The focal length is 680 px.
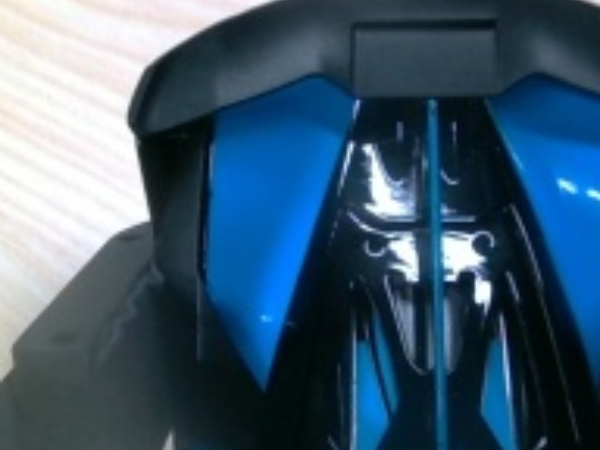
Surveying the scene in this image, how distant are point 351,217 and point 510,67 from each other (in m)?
0.02

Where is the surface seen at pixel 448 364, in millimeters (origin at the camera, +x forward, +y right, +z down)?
(70, 16, 15)

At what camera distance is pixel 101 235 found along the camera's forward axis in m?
0.19

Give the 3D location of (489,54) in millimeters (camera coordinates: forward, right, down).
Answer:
(73, 21, -19)

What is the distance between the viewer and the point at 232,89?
0.248 feet

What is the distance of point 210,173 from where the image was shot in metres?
0.08

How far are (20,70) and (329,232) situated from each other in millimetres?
186

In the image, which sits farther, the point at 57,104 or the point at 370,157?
the point at 57,104

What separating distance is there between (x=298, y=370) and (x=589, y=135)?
4.0 centimetres

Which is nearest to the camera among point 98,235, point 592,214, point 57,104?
point 592,214

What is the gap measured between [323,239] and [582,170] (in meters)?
0.03

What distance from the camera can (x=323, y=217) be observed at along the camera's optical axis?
7.3cm

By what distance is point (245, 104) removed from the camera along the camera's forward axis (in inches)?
3.01

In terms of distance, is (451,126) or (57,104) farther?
(57,104)

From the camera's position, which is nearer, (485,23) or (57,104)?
(485,23)

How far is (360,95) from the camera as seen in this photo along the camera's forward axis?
7.5 cm

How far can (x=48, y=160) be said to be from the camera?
0.20 m

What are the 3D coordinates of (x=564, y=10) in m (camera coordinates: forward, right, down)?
(0.072, 0.029, -0.024)

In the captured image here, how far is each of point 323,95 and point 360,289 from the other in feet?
0.07

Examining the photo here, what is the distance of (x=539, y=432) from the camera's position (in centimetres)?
6.8

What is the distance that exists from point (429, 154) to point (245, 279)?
24 millimetres

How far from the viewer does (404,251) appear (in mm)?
73

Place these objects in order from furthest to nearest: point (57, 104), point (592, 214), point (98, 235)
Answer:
point (57, 104), point (98, 235), point (592, 214)
